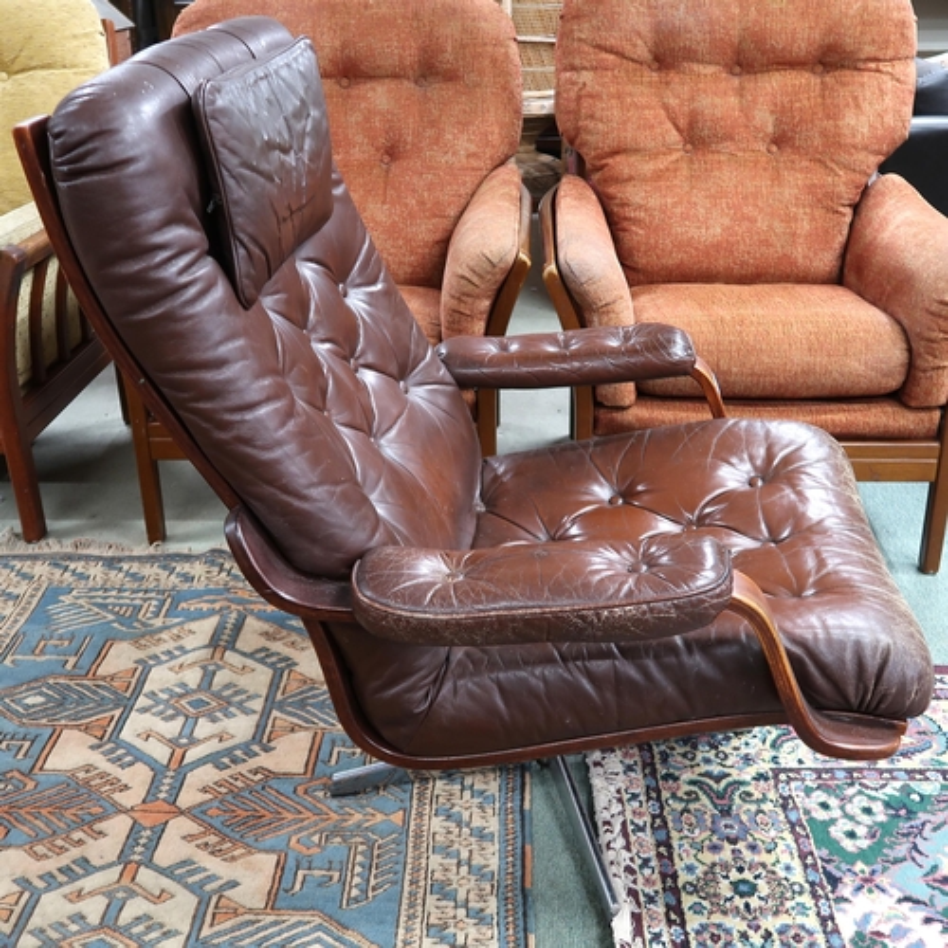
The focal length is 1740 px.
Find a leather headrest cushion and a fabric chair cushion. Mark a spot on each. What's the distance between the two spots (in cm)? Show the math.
Leather headrest cushion: at (266, 162), depth ≈ 192.0 cm
Fabric chair cushion: at (780, 340), depth ≈ 279.4 cm
Gap in the image plane ≈ 73.3 cm
Depth gap = 279.4 − 192.0 = 87.4 cm
Straight-line distance = √(gap in the image plane² + depth gap²) = √(73.3² + 87.4²) = 114.1 cm
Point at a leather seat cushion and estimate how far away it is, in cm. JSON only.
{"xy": [681, 666], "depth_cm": 198.3}
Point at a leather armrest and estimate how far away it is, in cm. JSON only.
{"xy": [543, 590], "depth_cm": 184.8}
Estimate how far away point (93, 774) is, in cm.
245.3
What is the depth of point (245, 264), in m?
1.895
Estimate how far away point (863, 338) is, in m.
2.785
